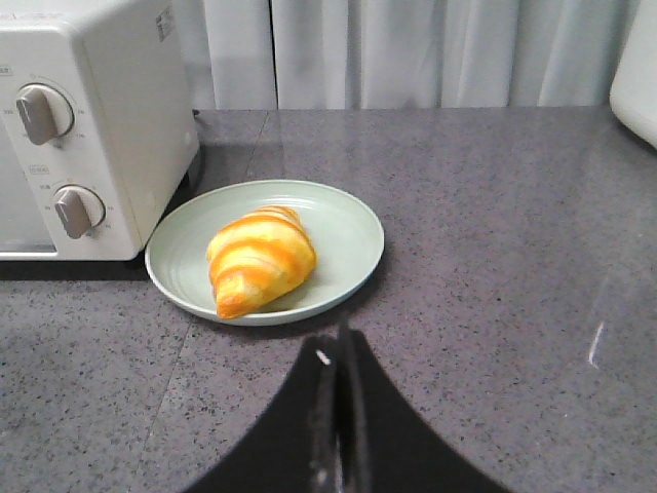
Guess how far the spot at pixel (x=105, y=469) is from the lens. I need it in centimeters. Answer in JSON.
Answer:
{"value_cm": 28.7}
dist the spot at pixel (x=624, y=293) to the bread seen at (x=258, y=259)? I need it in centimeters. Answer in JSON.
Answer:
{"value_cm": 28.4}
Using depth, how far is the spot at pixel (x=445, y=395) from the spot at pixel (x=236, y=201)? I need it in centimeters. Answer in JSON.
Answer:
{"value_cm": 27.1}
Please tell me whether the spot at pixel (x=455, y=48) or the bread seen at (x=258, y=259) is farther from the camera. Answer in JSON.
Answer:
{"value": "spot at pixel (x=455, y=48)"}
What's the straight distance from the spot at pixel (x=105, y=469) over to the spot at pixel (x=253, y=40)? I need it in centimeters. Answer in JSON.
Answer:
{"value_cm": 56.1}
